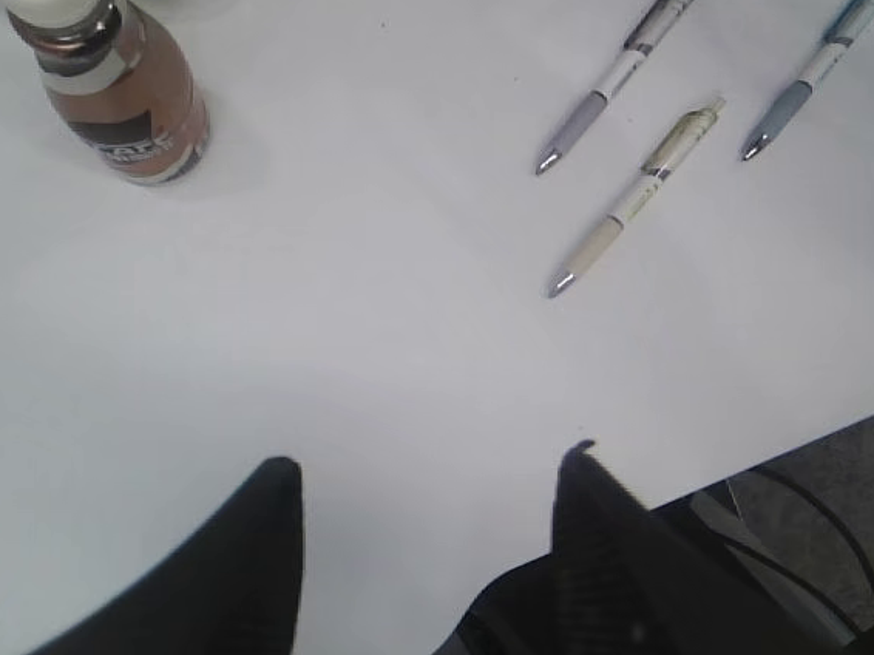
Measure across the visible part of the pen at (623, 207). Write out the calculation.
Physical size: about 14.9 cm
Edge pixels: (549, 296), (716, 99)
Size in the image = sqrt((716 - 549)^2 + (296 - 99)^2) = 258 px
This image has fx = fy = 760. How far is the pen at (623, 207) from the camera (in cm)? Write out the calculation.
Distance from the camera = focal length * physical size / size in the image = 760 * 14.9 / 258 = 43.9 cm
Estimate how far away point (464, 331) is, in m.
0.403
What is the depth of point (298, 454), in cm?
38.8
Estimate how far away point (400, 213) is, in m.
0.405
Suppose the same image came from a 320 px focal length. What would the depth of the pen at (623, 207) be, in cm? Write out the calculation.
Distance from the camera = focal length * physical size / size in the image = 320 * 14.9 / 258 = 18.5 cm
